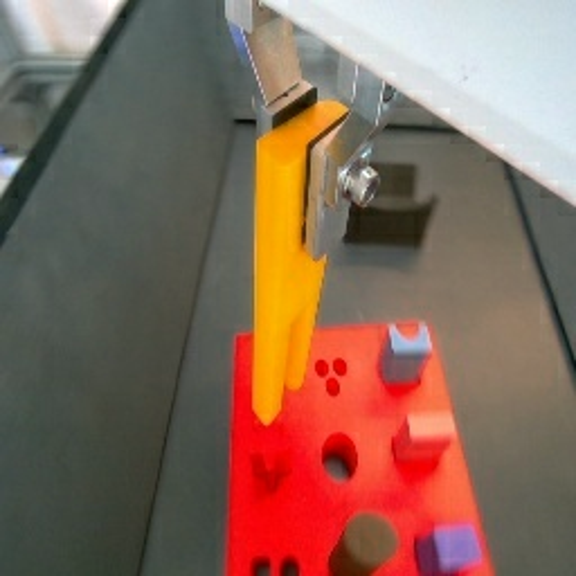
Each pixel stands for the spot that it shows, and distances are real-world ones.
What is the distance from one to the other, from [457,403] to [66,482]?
1.380 ft

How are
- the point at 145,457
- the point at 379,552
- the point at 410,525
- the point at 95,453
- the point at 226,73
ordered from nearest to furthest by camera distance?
the point at 379,552 < the point at 410,525 < the point at 95,453 < the point at 145,457 < the point at 226,73

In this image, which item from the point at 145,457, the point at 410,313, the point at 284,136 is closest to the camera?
the point at 284,136

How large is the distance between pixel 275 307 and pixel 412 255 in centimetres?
41.5

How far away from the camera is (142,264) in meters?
0.44

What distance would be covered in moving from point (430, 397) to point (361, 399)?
74 millimetres

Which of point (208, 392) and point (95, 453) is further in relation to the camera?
point (208, 392)

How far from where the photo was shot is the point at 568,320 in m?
0.45

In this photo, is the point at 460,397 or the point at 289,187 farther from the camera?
the point at 460,397

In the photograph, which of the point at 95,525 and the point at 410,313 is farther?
the point at 410,313

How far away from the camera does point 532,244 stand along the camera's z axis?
52.9 cm

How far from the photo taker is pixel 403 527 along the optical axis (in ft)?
1.04

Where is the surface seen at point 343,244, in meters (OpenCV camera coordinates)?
(0.094, -0.053, 0.539)

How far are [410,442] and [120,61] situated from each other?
52.0 cm

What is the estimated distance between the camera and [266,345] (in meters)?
0.18

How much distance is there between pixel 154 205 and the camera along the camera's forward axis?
47.9 cm

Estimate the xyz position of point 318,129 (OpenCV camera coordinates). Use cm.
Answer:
(1.3, -4.4, 12.8)

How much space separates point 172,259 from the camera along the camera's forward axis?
18.83 inches

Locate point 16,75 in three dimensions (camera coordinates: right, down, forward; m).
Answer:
(-0.648, -0.395, 0.856)

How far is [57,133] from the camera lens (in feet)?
1.41

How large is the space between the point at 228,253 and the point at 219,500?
266mm

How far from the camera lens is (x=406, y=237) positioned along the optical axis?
523mm

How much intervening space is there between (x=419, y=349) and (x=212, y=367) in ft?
0.82
